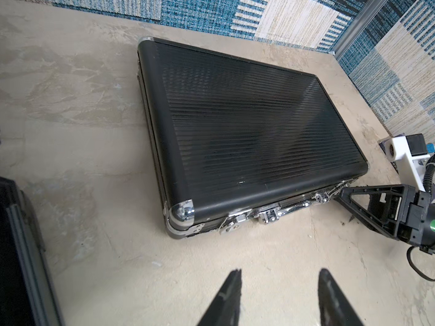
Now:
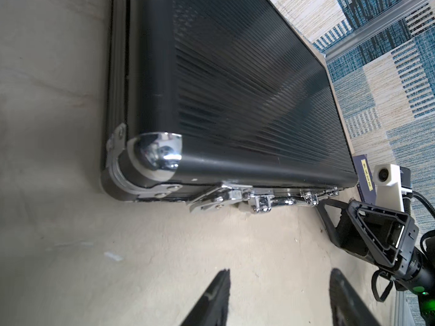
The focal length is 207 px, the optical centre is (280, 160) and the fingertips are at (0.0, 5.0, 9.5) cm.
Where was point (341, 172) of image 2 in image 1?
[347, 166]
